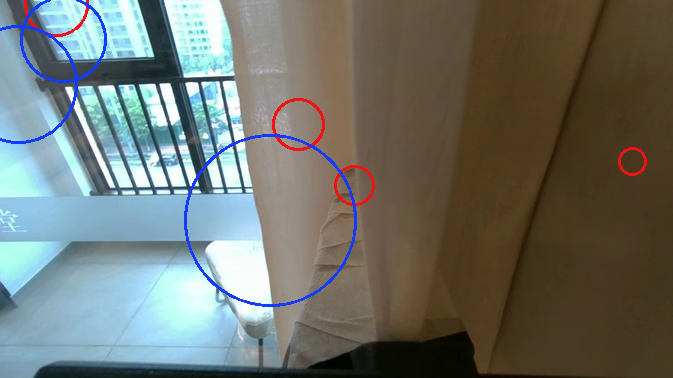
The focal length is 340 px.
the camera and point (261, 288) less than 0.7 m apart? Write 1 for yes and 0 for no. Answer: 0
